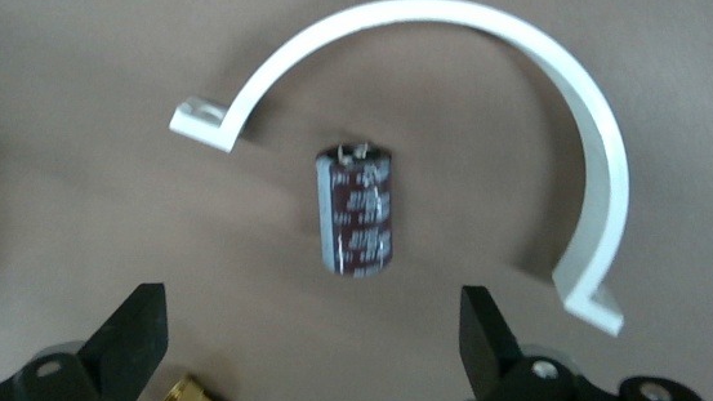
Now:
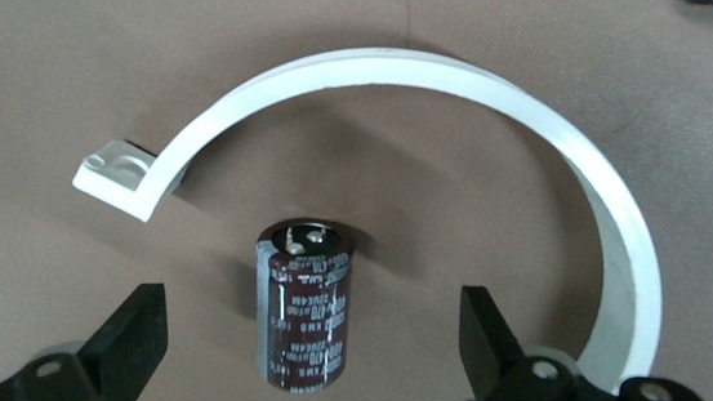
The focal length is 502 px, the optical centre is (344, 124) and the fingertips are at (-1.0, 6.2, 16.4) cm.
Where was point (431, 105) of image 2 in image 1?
[440, 37]
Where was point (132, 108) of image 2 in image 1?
[202, 71]
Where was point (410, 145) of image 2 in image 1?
[426, 73]
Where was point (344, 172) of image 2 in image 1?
[377, 101]
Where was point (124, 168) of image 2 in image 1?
[205, 115]
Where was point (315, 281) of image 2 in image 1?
[366, 181]
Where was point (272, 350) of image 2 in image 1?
[337, 242]
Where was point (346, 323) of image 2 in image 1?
[391, 217]
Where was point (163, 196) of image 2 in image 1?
[241, 131]
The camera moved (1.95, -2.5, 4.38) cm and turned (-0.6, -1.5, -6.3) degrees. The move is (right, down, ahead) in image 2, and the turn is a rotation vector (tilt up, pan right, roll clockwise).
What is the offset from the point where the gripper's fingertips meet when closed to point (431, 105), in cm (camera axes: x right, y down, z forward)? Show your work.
Match in image 1: (440, 37)
Lens distortion: small
Without the rotation = (440, 37) rotated by (0.6, 1.5, 6.3) degrees = (463, 43)
Disparity in y = 43 - 105 = -62 px
Pixels from centre = 43 - 124 = -81 px
Depth = (focal length * move down - pixels from centre * move ahead) / disparity = (502 * (-2.5) - (-81) * 4.38) / (-62) = (-1255 - (-354.78)) / (-62) = -900.22 / (-62) = 14.5 cm
Right of the camera = (x - centre x) * depth / focal length = (431 - 344) * 14.5 / 502 = 2.5 cm
Down from the camera = (y - centre y) * depth / focal length = (105 - 124) * 14.5 / 502 = -0.5 cm
From the fingertips = (right, down, depth) - fingertips = (2.5, -0.5, 14.5) - (-1.0, 6.2, 16.4) = (3.5, -6.7, -1.9) cm
Between the fingers? no
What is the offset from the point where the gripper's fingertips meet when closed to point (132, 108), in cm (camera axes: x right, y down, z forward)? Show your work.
Match in image 1: (202, 71)
Lens distortion: small
Without the rotation = (202, 71) rotated by (0.6, 1.5, 6.3) degrees = (223, 52)
Disparity in x = 223 - 132 = 91 px
Pixels from centre = 223 - 344 = -121 px
Depth = (focal length * move right - pixels from centre * move ahead) / disparity = (502 * 1.95 - (-121) * 4.38) / 91 = (978.9 - (-529.98)) / 91 = 1508.88 / 91 = 16.6 cm
Right of the camera = (x - centre x) * depth / focal length = (132 - 344) * 16.6 / 502 = -7.0 cm
Down from the camera = (y - centre y) * depth / focal length = (108 - 124) * 16.6 / 502 = -0.5 cm
From the fingertips = (right, down, depth) - fingertips = (-7.0, -0.5, 16.6) - (-1.0, 6.2, 16.4) = (-6.0, -6.7, 0.2) cm
Between the fingers? no
